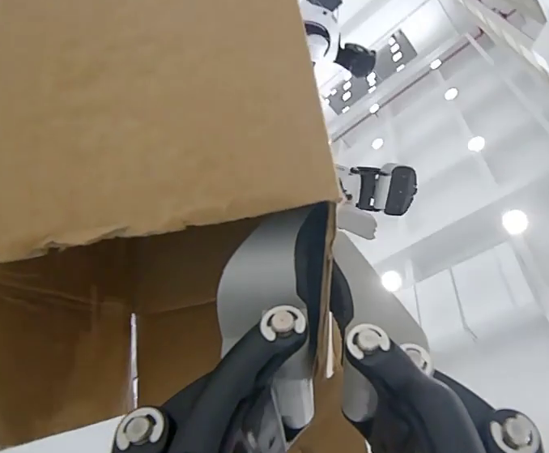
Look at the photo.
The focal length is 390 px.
> Of pixel (478, 314) and pixel (295, 87), which is a longer way from the camera? Tell me briefly.
Probably pixel (478, 314).
> How far back from the lens is pixel (106, 125)? Tell me briefly.
About 11.7 centimeters from the camera.
> Need the closer of pixel (329, 25) and pixel (214, 140) to the camera. Answer in a sentence.
Pretty sure it's pixel (214, 140).
> What is the depth value of pixel (5, 80)? Tell me briefly.
12.6 centimeters from the camera.
> Any idea how far pixel (295, 87) is from pixel (5, 80)? Tell me briefly.
Estimated: 8.9 centimeters.
> What's the depth to pixel (286, 341)? Tell me briefly.
Depth: 8.7 centimeters.
